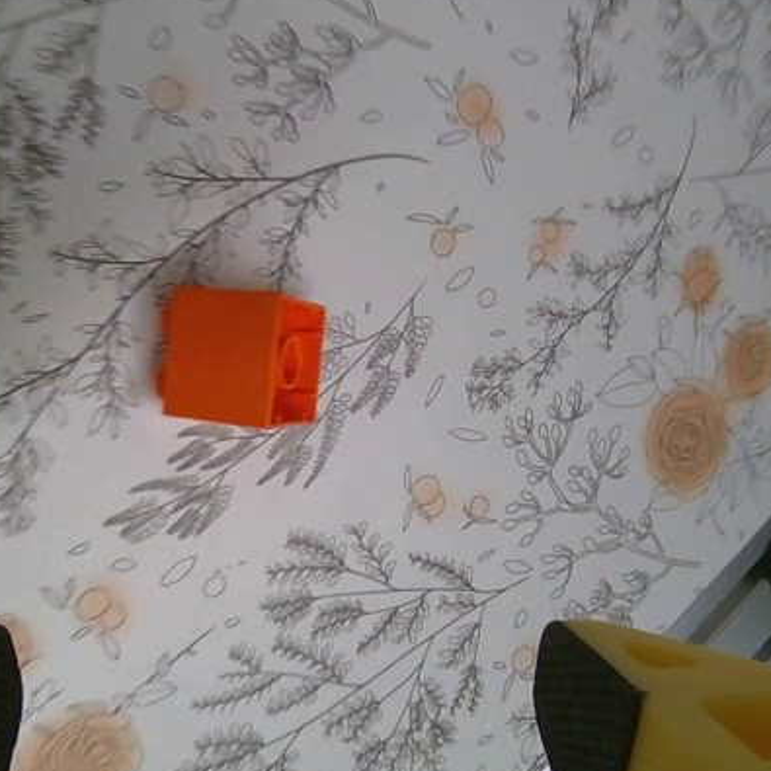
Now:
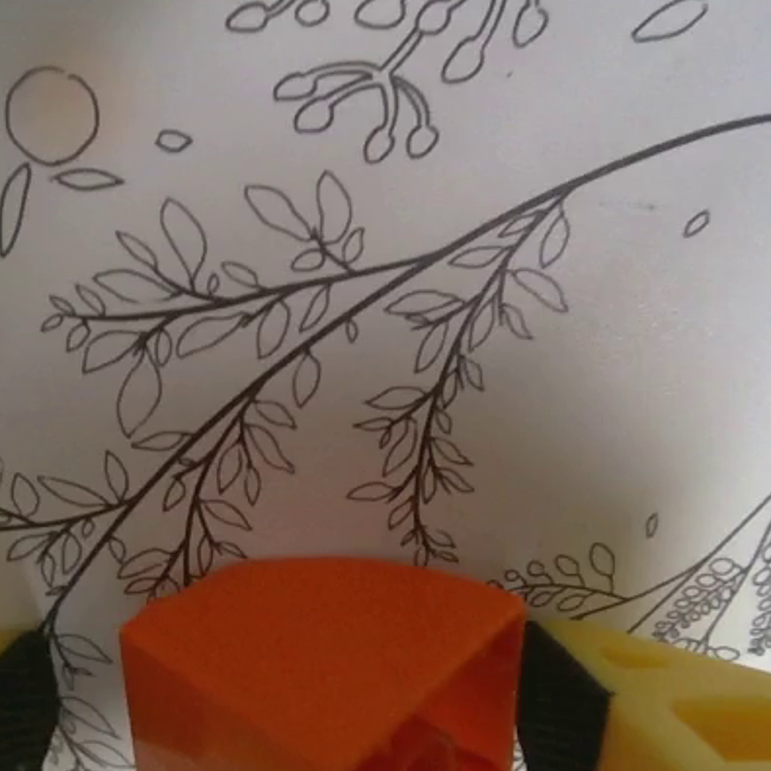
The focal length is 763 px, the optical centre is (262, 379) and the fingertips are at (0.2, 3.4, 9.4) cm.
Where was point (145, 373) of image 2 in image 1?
[182, 202]
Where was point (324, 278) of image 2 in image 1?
[255, 178]
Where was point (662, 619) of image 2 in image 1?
[372, 354]
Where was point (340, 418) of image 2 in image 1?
[254, 237]
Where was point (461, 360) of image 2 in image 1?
[301, 221]
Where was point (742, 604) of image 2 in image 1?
[401, 351]
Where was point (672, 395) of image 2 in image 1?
[373, 253]
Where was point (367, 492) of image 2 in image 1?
[262, 272]
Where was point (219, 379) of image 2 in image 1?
[210, 210]
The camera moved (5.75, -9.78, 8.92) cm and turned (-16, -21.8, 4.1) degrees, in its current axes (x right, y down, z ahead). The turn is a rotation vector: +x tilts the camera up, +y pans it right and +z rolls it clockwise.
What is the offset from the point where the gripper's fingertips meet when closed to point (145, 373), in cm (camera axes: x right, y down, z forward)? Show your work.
Match in image 1: (182, 202)
Lens distortion: small
Without the rotation = (182, 202) rotated by (16, 21.8, -4.1) degrees = (465, -62)
Shift in y = -62 − 373 = -435 px
Pixels from centre = -62 − 379 = -441 px
Depth = (focal length × move down − pixels from centre × move ahead) ÷ shift = (763 × (-9.78) − (-441) × 8.92) ÷ (-435) = (-7462.14 − (-3933.72)) ÷ (-435) = -3528.42 ÷ (-435) = 8.1 cm
Right of the camera = (x − centre x) × depth ÷ focal length = (145 − 262) × 8.1 ÷ 763 = -1.2 cm
Down from the camera = (y − centre y) × depth ÷ focal length = (373 − 379) × 8.1 ÷ 763 = -0.1 cm
From the fingertips = (right, down, depth) − fingertips = (-1.2, -0.1, 8.1) − (0.2, 3.4, 9.4) = (-1.4, -3.5, -1.3) cm
Would closing now pinch that exact spot? no
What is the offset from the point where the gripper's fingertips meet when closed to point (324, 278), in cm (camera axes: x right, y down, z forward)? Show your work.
Match in image 1: (255, 178)
Lens distortion: small
Without the rotation = (255, 178) rotated by (16, 21.8, -4.1) degrees = (554, -114)
Shift in y = -114 − 278 = -392 px
Pixels from centre = -114 − 379 = -493 px
Depth = (focal length × move down − pixels from centre × move ahead) ÷ shift = (763 × (-9.78) − (-493) × 8.92) ÷ (-392) = (-7462.14 − (-4397.56)) ÷ (-392) = -3064.58 ÷ (-392) = 7.8 cm
Right of the camera = (x − centre x) × depth ÷ focal length = (324 − 262) × 7.8 ÷ 763 = 0.6 cm
Down from the camera = (y − centre y) × depth ÷ focal length = (278 − 379) × 7.8 ÷ 763 = -1.0 cm
From the fingertips = (right, down, depth) − fingertips = (0.6, -1.0, 7.8) − (0.2, 3.4, 9.4) = (0.4, -4.4, -1.6) cm
Would closing now pinch that exact spot? no
